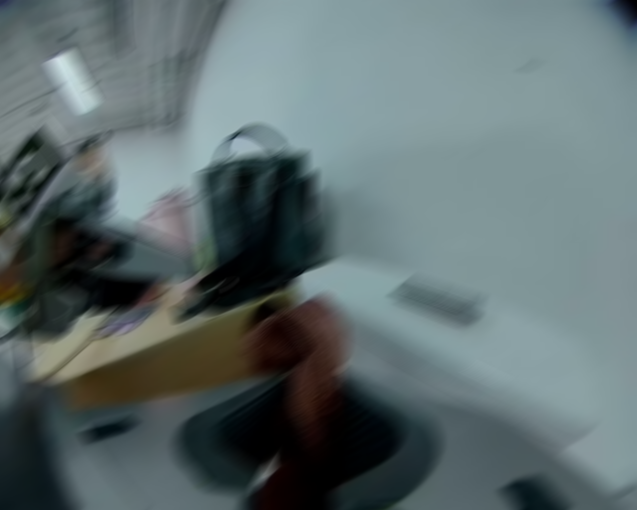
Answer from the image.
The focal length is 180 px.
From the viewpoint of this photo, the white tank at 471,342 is 11.4 centimetres away.
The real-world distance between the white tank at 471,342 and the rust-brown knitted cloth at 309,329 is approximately 13.4 centimetres.
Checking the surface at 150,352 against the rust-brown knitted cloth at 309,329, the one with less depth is the rust-brown knitted cloth at 309,329.
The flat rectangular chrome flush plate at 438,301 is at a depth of 15.4 centimetres.
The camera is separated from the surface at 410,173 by 30.0 centimetres.
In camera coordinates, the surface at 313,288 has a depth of 23.1 centimetres.
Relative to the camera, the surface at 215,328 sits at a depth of 29.2 centimetres.
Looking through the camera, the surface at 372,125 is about 33.1 centimetres away.
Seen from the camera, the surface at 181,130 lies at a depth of 228.6 centimetres.
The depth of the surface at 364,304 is 18.6 centimetres.
